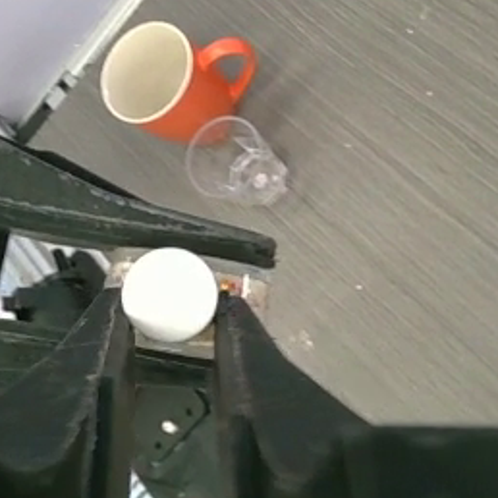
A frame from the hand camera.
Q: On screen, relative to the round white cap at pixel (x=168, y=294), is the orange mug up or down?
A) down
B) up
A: B) up
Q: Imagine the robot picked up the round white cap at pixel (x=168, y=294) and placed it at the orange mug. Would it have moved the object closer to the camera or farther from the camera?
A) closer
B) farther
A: B) farther
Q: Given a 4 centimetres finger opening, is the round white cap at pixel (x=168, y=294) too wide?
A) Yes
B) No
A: B) No
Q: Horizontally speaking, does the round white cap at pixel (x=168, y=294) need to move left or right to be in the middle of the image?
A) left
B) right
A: B) right
